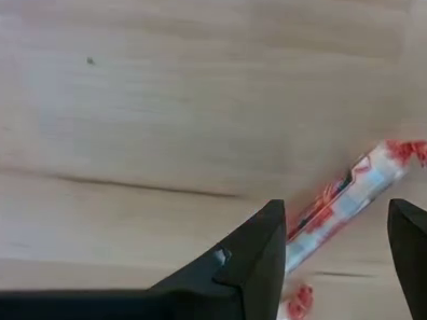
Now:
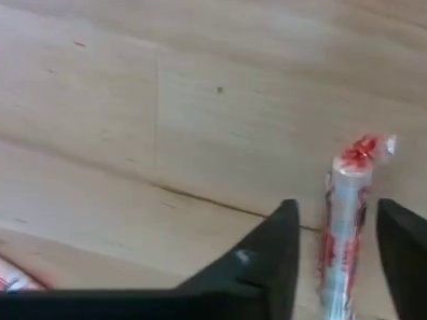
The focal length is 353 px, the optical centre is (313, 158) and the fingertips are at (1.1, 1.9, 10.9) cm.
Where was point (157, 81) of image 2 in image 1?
[16, 60]
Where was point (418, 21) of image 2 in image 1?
out of view
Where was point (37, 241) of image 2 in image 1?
out of view
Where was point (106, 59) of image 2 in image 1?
out of view
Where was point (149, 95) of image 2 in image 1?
[11, 77]
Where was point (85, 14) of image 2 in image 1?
out of view
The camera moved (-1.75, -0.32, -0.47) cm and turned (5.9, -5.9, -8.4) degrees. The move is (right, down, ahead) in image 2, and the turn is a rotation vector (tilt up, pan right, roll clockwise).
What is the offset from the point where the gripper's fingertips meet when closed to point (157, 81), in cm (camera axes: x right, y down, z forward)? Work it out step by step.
Same point in image 1: (16, 60)
Lens distortion: small
Without the rotation = (16, 60) rotated by (-5.9, 5.9, 8.4) degrees = (93, 68)
Shift in x = 93 - 157 = -64 px
Pixels from centre = 93 - 313 = -220 px
Depth = (focal length * move right - pixels from centre * move ahead) / shift = (353 * (-1.75) - (-220) * (-0.47)) / (-64) = (-617.75 - 103.4) / (-64) = -721.15 / (-64) = 11.3 cm
Right of the camera = (x - centre x) * depth / focal length = (157 - 313) * 11.3 / 353 = -5.0 cm
Down from the camera = (y - centre y) * depth / focal length = (81 - 158) * 11.3 / 353 = -2.5 cm
Offset = (right, down, depth) - fingertips = (-5.0, -2.5, 11.3) - (1.1, 1.9, 10.9) = (-6.1, -4.4, 0.4) cm
Would the fingertips close on that exact spot? no
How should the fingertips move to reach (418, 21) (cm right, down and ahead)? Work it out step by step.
Same point in image 1: out of view, so can't triangulate
Estimated depth ~ 9.0 cm
Right of the camera = (x - centre x) * depth / focal length = (418 - 313) * 9.0 / 353 = 2.7 cm
Down from the camera = (y - centre y) * depth / focal length = (21 - 158) * 9.0 / 353 = -3.5 cm
Offset = (right, down, depth) - fingertips = (2.7, -3.5, 9.0) - (1.1, 1.9, 10.9) = (1.6, -5.4, -1.9) cm
Would the fingertips close on that exact spot? no
